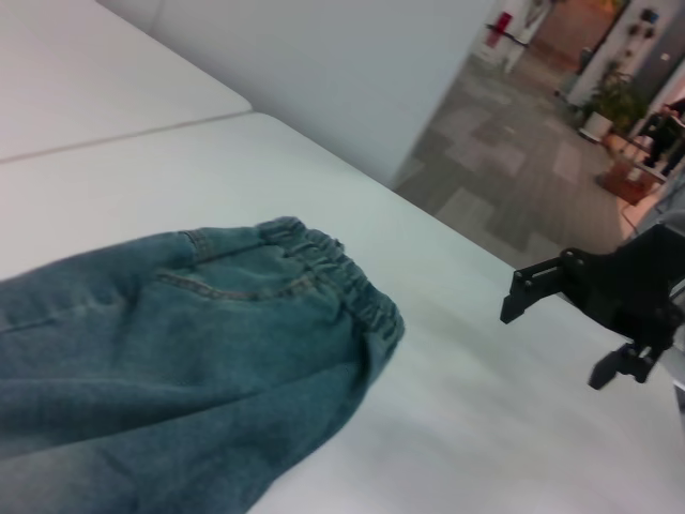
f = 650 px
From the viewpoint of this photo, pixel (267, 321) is 43.6cm away.
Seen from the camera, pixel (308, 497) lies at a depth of 35.0cm.
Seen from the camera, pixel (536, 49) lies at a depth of 575.4cm.
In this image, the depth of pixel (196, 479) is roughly 31.4cm.
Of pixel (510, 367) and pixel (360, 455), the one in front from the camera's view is pixel (360, 455).
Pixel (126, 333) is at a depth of 38.0cm.
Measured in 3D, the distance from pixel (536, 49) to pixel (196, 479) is 606.1cm.
